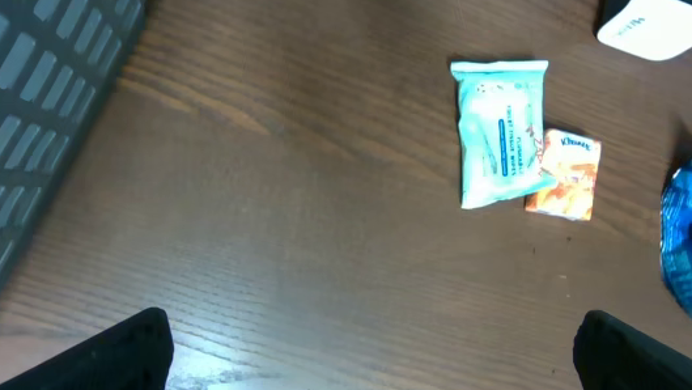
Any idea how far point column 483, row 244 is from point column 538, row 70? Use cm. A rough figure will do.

It's about 17 cm.

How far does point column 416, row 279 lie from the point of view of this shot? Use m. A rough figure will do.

Approximately 0.37 m.

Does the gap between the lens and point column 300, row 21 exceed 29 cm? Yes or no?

Yes.

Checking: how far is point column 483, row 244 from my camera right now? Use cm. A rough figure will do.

The depth is 38 cm.

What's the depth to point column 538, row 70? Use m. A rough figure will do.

It's about 0.37 m away.

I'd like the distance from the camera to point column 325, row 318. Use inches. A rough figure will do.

14 in.

